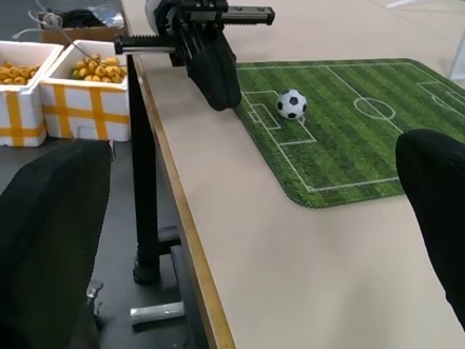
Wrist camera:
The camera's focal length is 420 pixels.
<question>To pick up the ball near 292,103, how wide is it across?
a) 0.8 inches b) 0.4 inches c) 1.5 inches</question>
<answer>a)</answer>
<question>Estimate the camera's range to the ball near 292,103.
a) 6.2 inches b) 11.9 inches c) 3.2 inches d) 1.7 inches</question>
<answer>b)</answer>
